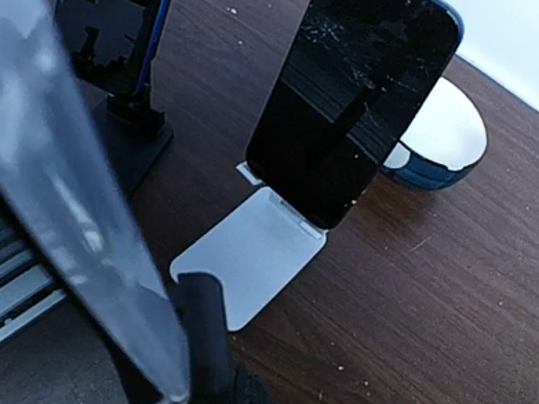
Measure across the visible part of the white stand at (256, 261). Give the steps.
Physical size ~ 6.6 cm
Endpoints: (219, 224), (283, 288)
Apparent size = sqrt((283 - 219)**2 + (288 - 224)**2) = 91 px
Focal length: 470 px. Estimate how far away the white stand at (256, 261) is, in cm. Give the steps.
Depth = focal length * physical size / apparent size = 470 * 6.6 / 91 = 34.1 cm
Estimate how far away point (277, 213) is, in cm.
34.9
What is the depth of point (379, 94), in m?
0.206
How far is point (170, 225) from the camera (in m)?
0.339
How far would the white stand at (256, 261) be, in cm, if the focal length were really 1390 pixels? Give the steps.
Depth = focal length * physical size / apparent size = 1390 * 6.6 / 91 = 100.8 cm
